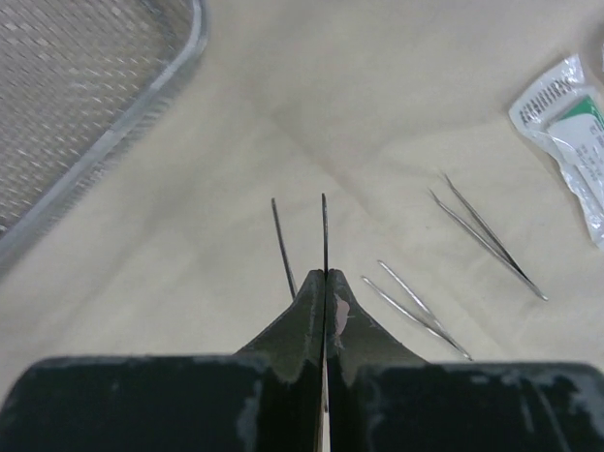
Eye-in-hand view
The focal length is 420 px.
- pixel (x=53, y=195) range from camera: 10 inches
- distance camera to pixel (x=260, y=23): 9 inches
- camera depth of pixel (x=471, y=35): 10 inches
